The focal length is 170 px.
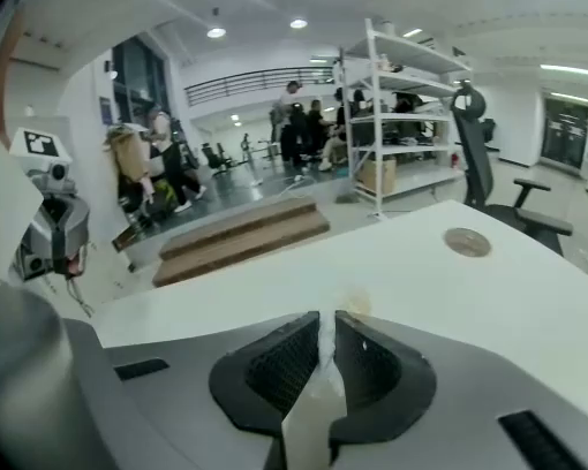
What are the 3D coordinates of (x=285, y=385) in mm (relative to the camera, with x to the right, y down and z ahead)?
(-7, 77, 75)

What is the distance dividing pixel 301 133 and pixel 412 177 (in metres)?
1.987

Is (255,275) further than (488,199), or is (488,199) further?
(488,199)

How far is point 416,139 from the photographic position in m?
1.659

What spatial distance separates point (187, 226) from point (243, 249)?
1.005 meters

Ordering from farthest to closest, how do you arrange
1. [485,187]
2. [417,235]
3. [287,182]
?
[287,182] → [485,187] → [417,235]

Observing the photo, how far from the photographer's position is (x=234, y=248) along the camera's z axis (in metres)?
1.655

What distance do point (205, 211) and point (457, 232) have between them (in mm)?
2575

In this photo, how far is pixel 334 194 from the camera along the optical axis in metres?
2.288

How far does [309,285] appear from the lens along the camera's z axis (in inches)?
6.13

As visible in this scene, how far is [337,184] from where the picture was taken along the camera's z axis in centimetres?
225.9

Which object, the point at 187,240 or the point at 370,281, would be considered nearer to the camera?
the point at 370,281

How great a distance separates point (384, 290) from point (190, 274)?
1.799 metres

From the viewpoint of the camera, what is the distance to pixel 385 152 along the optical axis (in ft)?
4.975

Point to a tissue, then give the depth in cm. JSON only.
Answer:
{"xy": [322, 364], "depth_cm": 10.1}

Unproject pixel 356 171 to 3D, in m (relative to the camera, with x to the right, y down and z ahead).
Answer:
(0.801, -0.842, 2.082)

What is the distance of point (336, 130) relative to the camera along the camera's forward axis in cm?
231.2

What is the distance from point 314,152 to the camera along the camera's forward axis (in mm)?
2982
